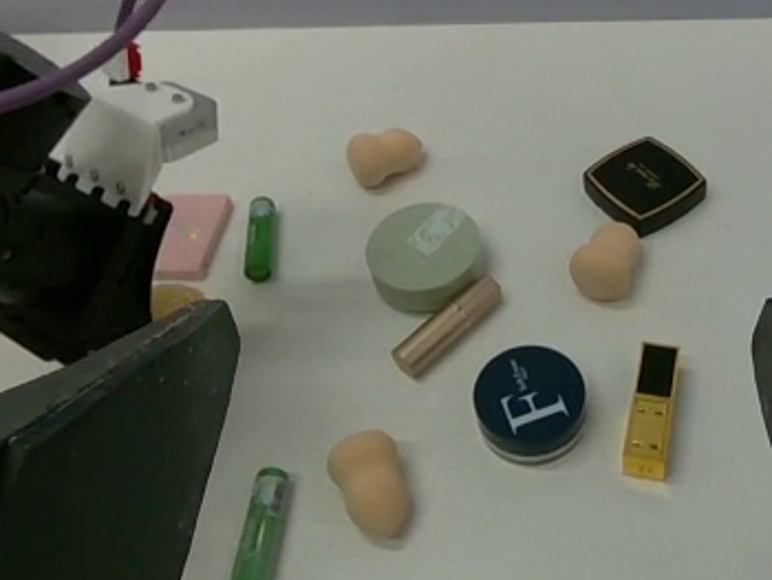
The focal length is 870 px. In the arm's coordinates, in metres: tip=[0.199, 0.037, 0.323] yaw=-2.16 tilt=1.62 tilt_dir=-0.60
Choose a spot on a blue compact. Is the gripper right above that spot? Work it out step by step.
Blue compact: pixel (528, 395)
Going straight down, the gripper lands: below the picture
Error right in the picture: about -0.014 m
Error up in the picture: about 0.165 m
Picture right, in the arm's axes = (cos(yaw), sin(yaw)) = (cos(-2.16), sin(-2.16)) = (-0.556, -0.831)
Picture up, in the arm's axes = (-sin(yaw), cos(yaw)) = (0.831, -0.556)
Move = error right * picture right + error up * picture up = -0.014 * (-0.556, -0.831) + 0.165 * (0.831, -0.556) = (0.145, -0.080) m
Target = tip + move = (0.199, 0.037) + (0.145, -0.080) = (0.344, -0.043) m
Length of the move = sqrt(0.145^2 + (-0.080)^2) = 0.166 m
Lined up (within 0.02 m)? 0.166 >= 0.02, so no
